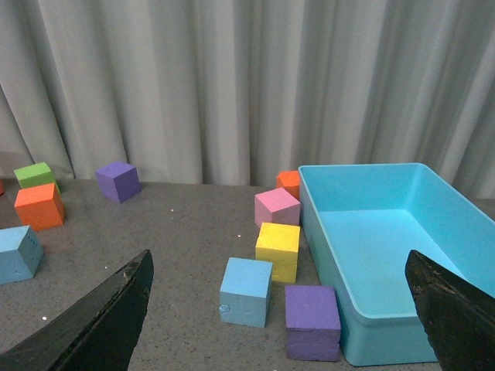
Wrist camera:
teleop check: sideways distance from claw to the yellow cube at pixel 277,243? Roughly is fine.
3 centimeters to the right
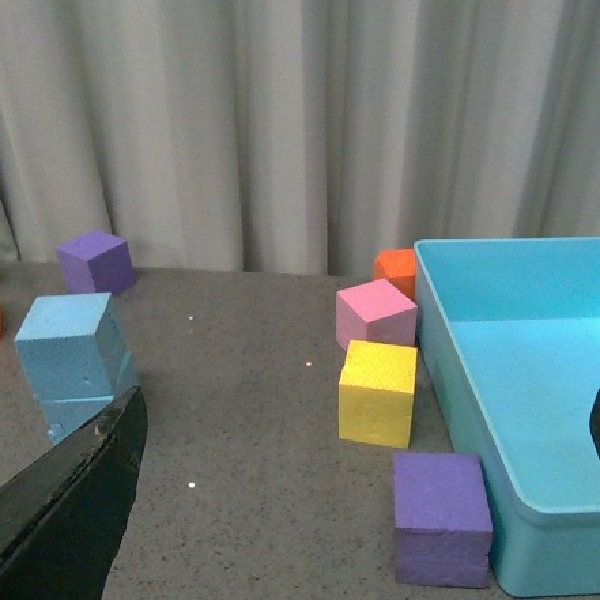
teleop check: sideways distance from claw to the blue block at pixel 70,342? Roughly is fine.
18 centimeters to the left
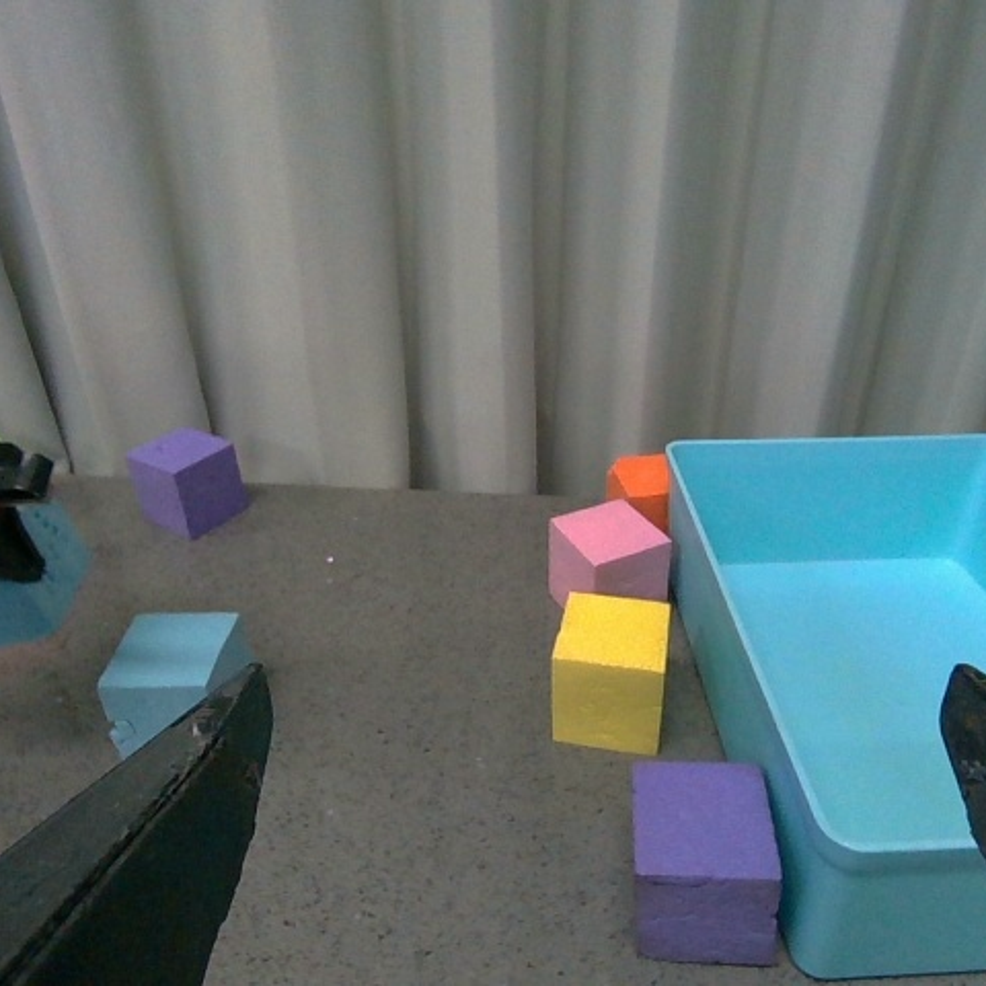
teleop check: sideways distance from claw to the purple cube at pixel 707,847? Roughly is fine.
7 centimeters to the right
